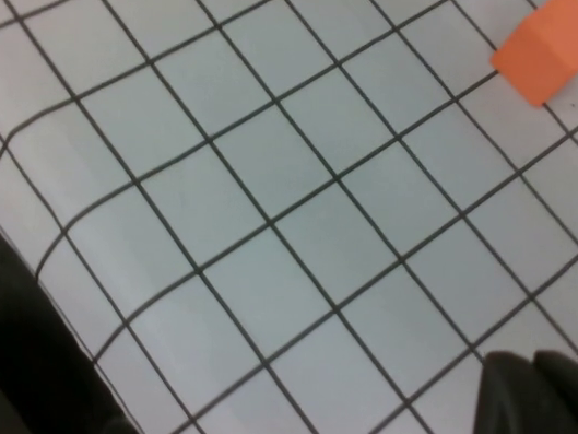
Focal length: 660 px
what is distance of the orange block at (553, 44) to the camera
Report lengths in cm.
32.8 cm
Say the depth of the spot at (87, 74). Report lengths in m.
0.309 m
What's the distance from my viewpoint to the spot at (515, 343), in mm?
310 mm
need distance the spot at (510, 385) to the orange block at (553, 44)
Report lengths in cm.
27.0 cm
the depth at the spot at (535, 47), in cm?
33.4 cm
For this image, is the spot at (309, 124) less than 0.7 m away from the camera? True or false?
true
